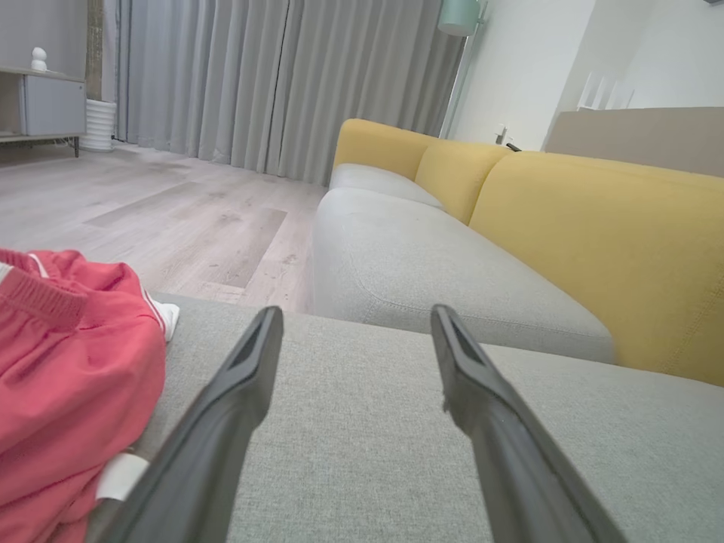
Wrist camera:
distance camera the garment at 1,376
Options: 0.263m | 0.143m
0.143m
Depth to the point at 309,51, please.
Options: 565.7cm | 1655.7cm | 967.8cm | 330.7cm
330.7cm
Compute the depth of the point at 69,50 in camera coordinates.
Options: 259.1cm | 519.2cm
259.1cm
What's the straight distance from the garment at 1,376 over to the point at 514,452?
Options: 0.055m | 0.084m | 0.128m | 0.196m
0.196m
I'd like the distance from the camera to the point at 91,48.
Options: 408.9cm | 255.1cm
255.1cm
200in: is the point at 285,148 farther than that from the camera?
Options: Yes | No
No
